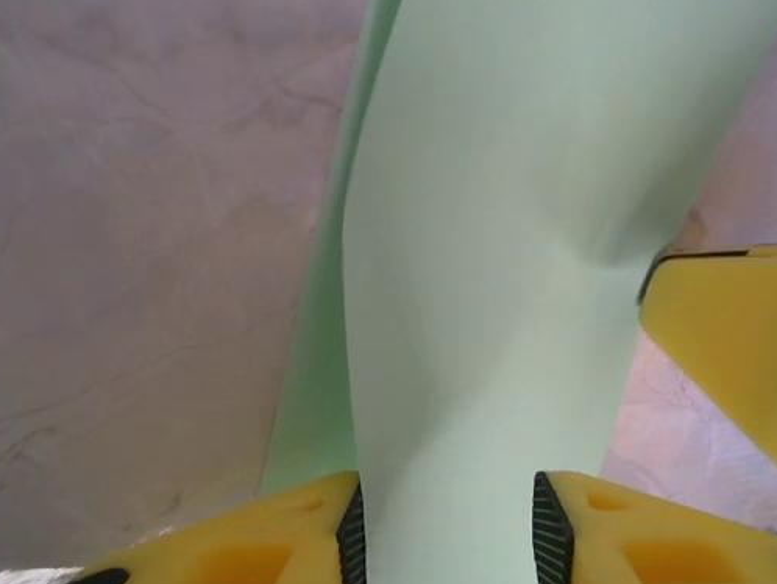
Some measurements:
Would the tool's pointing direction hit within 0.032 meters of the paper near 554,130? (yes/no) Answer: no
